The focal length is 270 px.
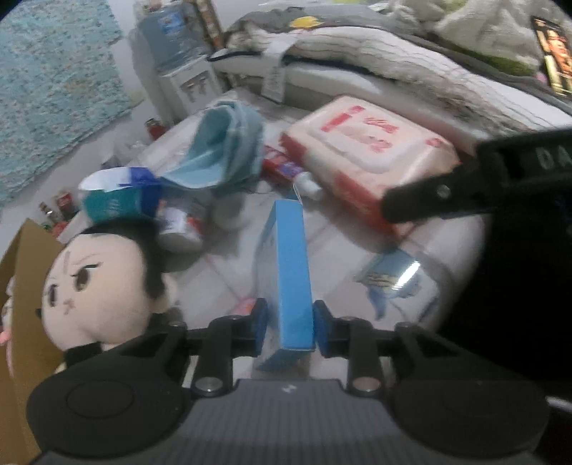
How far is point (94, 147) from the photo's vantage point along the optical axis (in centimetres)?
123.0

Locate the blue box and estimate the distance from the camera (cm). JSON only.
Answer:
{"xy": [290, 272], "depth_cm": 14.0}

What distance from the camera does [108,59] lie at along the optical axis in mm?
975

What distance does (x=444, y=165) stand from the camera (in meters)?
0.208

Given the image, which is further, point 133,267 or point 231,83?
point 231,83

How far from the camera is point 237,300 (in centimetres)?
23.3

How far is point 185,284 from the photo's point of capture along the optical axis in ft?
0.846

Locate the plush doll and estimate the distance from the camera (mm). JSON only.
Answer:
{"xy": [97, 279], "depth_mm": 167}

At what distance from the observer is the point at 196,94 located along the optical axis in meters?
1.281

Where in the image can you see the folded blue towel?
[222,150]

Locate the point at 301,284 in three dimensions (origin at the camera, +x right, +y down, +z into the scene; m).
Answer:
(0.007, 0.022, 0.136)

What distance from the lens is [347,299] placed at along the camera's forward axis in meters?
0.206

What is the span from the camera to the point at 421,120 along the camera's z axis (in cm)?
22.8

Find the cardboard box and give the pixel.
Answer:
(18,286)

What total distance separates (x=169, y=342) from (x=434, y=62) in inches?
12.69

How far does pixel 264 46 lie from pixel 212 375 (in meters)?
0.457

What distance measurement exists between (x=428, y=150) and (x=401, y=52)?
129 mm

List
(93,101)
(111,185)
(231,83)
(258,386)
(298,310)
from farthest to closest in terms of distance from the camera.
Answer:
(231,83), (93,101), (111,185), (298,310), (258,386)

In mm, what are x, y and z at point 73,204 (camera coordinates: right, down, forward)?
(-1340, -235, 1258)

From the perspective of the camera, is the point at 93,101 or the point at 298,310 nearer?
the point at 298,310

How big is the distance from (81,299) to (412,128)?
12.91 inches
